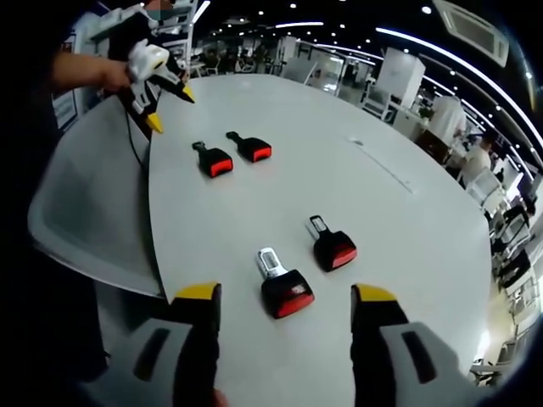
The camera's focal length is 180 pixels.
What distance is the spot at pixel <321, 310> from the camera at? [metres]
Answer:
0.19 m
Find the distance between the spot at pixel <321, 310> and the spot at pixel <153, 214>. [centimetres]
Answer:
29 cm
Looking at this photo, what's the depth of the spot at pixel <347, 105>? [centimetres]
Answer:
92 cm
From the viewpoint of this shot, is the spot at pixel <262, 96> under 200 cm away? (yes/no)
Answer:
yes
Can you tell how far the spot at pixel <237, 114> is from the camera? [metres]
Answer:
0.55 m
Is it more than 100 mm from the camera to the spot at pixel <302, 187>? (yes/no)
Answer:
yes
